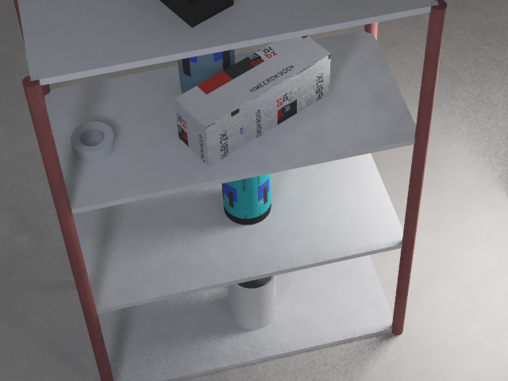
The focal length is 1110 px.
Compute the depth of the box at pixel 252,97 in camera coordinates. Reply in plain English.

In this image, the depth of the box at pixel 252,97 is roughly 136 centimetres.

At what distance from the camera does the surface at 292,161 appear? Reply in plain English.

From where the picture was taken, the surface at 292,161 is about 139 centimetres away.

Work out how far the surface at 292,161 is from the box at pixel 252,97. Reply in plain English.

Going straight from the surface at 292,161 to the box at pixel 252,97 covers 10 centimetres.

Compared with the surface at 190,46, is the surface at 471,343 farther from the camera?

yes

